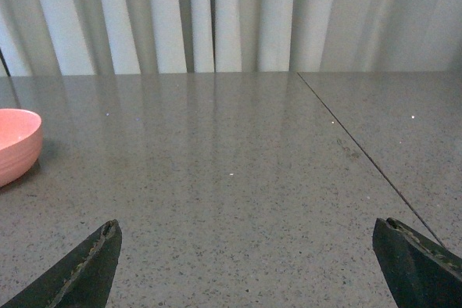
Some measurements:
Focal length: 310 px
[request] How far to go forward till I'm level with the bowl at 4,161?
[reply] Approximately 0.181 meters.
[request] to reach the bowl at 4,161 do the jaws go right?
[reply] No.
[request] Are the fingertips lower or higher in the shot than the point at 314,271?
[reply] Higher.
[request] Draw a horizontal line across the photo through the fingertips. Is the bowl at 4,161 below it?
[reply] No.
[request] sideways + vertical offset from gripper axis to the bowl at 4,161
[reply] Left: 0.211 meters / down: 0.084 meters.
